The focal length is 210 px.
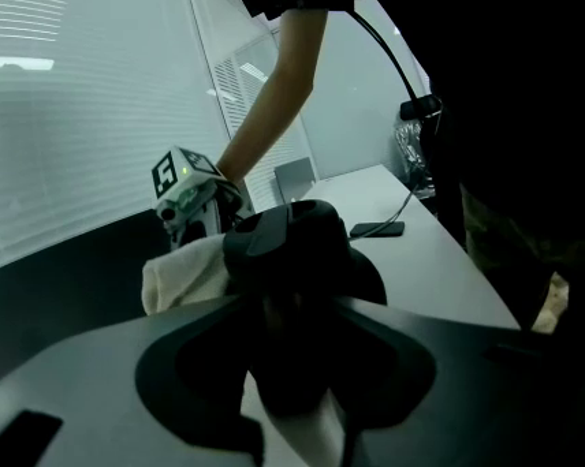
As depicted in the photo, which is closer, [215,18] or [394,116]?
[215,18]

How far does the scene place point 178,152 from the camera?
0.232 metres

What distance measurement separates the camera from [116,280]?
1.011ft

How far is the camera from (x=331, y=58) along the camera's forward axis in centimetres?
139.2

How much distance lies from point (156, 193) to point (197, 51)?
76.6cm

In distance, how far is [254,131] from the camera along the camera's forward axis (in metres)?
0.295

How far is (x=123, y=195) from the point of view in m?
0.369

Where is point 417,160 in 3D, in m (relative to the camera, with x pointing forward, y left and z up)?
(1.416, -0.994, 0.540)

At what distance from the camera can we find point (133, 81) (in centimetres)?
36.0

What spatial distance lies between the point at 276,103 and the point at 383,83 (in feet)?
5.601

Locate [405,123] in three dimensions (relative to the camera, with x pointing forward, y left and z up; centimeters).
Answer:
(141.7, -94.5, 86.5)

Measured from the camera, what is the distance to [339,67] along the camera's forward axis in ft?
4.633

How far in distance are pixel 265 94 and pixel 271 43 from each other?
1838 mm

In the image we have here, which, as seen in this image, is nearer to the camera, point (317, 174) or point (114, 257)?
point (114, 257)

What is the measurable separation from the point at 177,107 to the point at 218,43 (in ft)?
1.815

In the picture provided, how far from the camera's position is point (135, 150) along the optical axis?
15.41 inches

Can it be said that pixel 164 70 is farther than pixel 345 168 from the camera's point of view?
No
